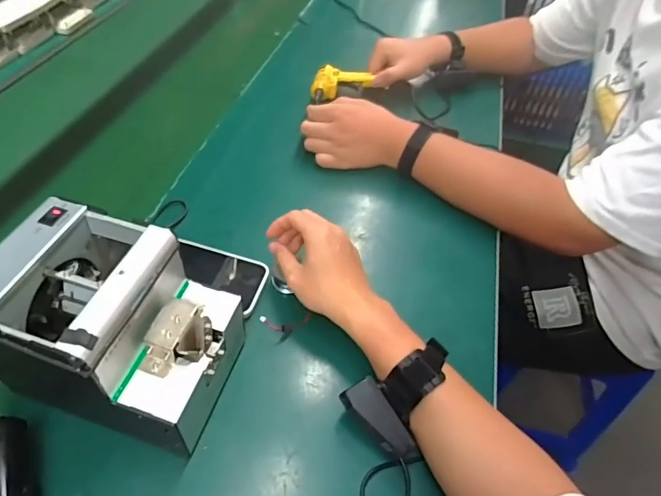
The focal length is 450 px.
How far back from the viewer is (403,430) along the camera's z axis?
1.270 feet

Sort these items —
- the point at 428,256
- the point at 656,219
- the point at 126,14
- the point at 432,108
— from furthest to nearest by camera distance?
the point at 126,14 > the point at 432,108 > the point at 428,256 > the point at 656,219

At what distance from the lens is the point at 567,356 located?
0.74m

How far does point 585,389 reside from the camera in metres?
1.18

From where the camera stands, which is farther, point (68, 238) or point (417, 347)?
point (417, 347)

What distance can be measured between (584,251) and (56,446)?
591mm

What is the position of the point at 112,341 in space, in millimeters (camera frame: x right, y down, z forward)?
(-156, 67, 315)

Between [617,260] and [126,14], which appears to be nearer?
[617,260]

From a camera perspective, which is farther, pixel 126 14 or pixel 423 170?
pixel 126 14

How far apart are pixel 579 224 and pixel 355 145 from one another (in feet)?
0.98

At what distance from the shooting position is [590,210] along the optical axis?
54.2 centimetres

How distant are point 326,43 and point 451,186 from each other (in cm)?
47.9

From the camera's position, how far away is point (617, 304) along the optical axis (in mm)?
696

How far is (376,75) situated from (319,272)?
46.0 cm

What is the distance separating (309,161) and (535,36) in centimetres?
50.8

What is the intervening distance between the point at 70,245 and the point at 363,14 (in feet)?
3.24

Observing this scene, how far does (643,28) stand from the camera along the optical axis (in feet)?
2.00

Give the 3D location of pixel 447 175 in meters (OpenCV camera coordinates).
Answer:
(0.154, -0.096, 0.612)

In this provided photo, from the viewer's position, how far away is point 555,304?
714mm

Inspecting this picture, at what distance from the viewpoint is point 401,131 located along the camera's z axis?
0.63m

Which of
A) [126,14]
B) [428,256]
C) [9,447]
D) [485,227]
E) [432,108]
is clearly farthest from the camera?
[126,14]

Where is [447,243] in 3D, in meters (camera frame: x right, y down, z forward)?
(0.168, -0.007, 0.664)

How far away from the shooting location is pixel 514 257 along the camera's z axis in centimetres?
75.9
